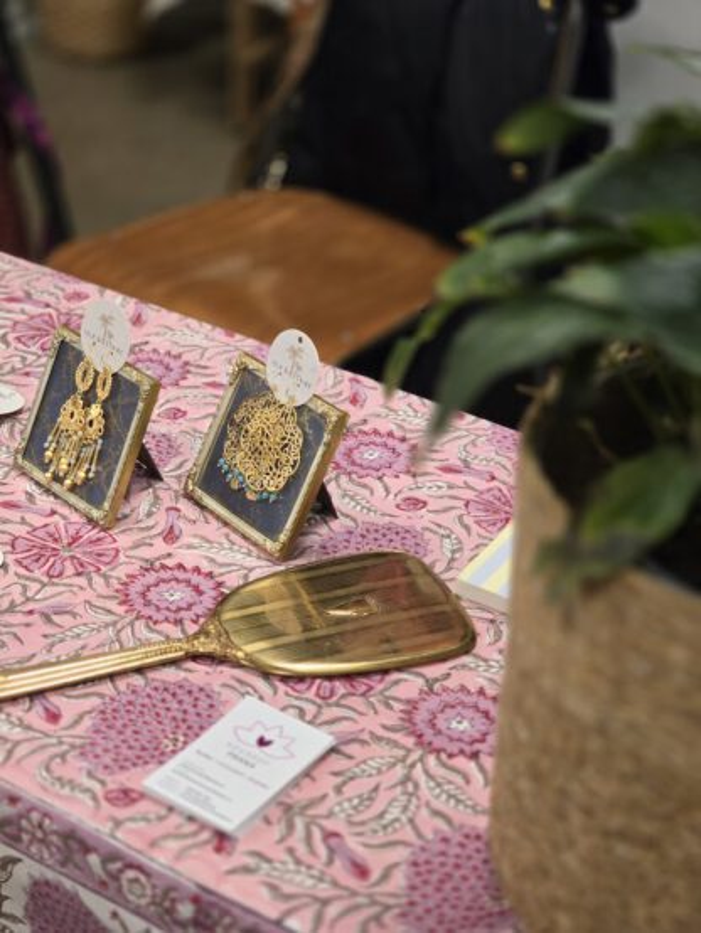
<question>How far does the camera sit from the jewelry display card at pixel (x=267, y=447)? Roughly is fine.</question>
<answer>4ft.</answer>
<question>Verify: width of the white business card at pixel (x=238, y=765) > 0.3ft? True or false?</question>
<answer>False.</answer>
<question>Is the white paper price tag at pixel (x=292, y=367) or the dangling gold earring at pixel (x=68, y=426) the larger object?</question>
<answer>The dangling gold earring.</answer>
